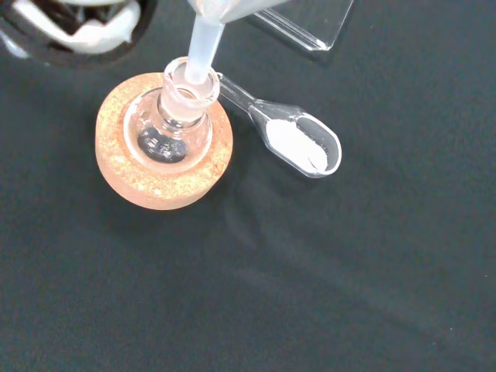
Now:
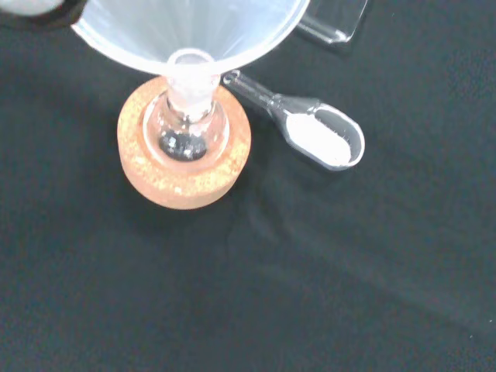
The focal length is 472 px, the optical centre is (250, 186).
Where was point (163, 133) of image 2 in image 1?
[145, 133]
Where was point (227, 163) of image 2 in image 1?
[208, 166]
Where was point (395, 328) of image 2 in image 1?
[363, 334]
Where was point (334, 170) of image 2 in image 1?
[311, 177]
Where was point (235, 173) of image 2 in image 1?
[216, 177]
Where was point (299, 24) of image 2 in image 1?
[281, 29]
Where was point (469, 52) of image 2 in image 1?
[441, 68]
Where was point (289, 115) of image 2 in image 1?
[269, 120]
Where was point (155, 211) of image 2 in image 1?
[131, 212]
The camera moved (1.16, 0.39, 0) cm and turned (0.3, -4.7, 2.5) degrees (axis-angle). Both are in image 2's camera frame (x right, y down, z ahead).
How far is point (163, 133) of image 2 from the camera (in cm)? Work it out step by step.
Same point in image 1: (145, 133)
Lens distortion: small
With the camera's turn undone = (145, 133) rotated by (-0.3, 4.7, -2.5) degrees = (183, 140)
Shift in x = 183 - 163 = 20 px
Pixels from centre = 183 - 250 = -67 px
Depth = (focal length * move right - pixels from centre * move ahead) / shift = (472 * 1.16 - (-67) * 0) / 20 = (547.52 - 0) / 20 = 547.52 / 20 = 27.4 cm
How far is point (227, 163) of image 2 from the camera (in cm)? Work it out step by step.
Same point in image 1: (208, 166)
Lens distortion: small
With the camera's turn undone = (208, 166) rotated by (-0.3, 4.7, -2.5) degrees = (246, 170)
Shift in x = 246 - 227 = 19 px
Pixels from centre = 246 - 250 = -4 px
Depth = (focal length * move right - pixels from centre * move ahead) / shift = (472 * 1.16 - (-4) * 0) / 19 = (547.52 - 0) / 19 = 547.52 / 19 = 28.8 cm
